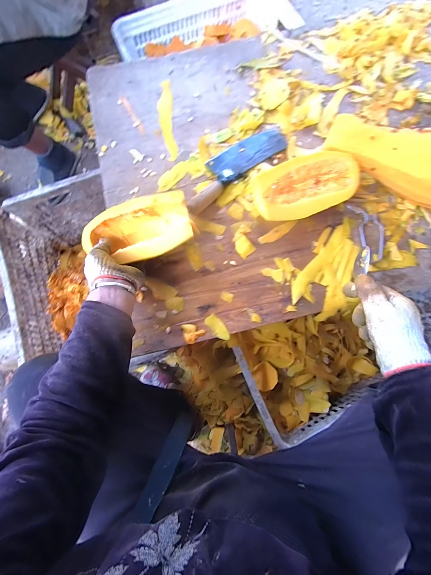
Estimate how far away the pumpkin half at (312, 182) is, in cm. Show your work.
Edge pixels: (255, 206), (358, 164)
Actual size ≈ 21.6 cm
Size in the image = √((358 − 255)² + (206 − 164)²) = 111 px
Focal length ≈ 250 px
Depth = focal length × actual size / size in the image = 250 × 21.6 / 111 = 48.6 cm
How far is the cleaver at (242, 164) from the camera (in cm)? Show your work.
Edge pixels: (186, 205), (281, 133)
Actual size ≈ 25.3 cm
Size in the image = √((281 − 186)² + (205 − 133)²) = 119 px
Depth = focal length × actual size / size in the image = 250 × 25.3 / 119 = 53.2 cm
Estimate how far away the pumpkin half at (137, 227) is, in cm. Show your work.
Edge pixels: (82, 247), (189, 214)
Actual size ≈ 20.4 cm
Size in the image = √((189 − 82)² + (247 − 214)²) = 112 px
Depth = focal length × actual size / size in the image = 250 × 20.4 / 112 = 45.5 cm
